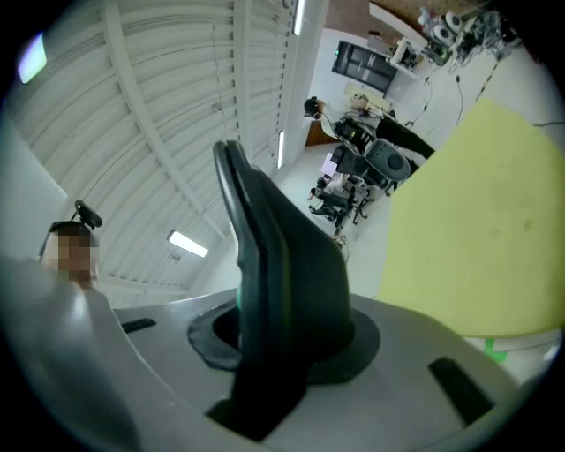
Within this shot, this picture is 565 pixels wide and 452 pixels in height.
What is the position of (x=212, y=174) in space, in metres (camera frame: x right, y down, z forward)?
(-1.381, -0.900, 2.283)

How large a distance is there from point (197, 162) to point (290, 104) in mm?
3143

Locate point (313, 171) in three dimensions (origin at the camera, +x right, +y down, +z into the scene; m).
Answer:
(1.096, -1.860, 4.740)

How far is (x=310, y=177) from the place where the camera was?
15.134 feet

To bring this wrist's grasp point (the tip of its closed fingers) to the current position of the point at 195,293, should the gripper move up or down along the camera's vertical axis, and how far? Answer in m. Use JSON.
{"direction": "down", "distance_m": 1.826}

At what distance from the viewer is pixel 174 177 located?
138.4 centimetres

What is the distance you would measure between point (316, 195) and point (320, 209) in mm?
1205

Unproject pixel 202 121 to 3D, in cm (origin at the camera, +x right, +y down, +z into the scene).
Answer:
(-119.3, -145.7, 148.1)

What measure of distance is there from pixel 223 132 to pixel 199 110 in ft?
2.154

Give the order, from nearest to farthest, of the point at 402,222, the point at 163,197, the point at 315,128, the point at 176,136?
the point at 402,222 → the point at 176,136 → the point at 163,197 → the point at 315,128

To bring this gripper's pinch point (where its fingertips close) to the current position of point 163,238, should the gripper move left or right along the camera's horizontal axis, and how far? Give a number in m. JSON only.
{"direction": "left", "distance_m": 2.078}

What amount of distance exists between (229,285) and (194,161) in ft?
9.320

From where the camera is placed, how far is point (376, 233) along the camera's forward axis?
71.68 inches

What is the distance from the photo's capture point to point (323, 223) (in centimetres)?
394.0

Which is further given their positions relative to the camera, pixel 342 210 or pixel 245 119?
pixel 342 210

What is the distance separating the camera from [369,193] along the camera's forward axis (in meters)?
2.751

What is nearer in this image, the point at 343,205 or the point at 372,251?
the point at 372,251

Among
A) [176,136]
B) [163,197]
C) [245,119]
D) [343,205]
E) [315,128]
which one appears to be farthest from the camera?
[315,128]

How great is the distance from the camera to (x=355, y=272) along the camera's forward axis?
74.18 inches

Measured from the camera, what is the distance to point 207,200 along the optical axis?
99.91 inches

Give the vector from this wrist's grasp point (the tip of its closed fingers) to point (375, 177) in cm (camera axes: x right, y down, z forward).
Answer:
(124.1, -64.2, 144.3)

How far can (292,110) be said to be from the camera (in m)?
3.294

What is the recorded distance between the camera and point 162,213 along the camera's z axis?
163.2cm

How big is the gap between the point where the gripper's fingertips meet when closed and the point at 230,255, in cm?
361.5

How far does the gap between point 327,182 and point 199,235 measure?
3.153 meters

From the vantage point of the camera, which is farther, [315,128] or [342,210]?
[315,128]

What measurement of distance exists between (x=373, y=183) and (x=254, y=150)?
9.291 ft
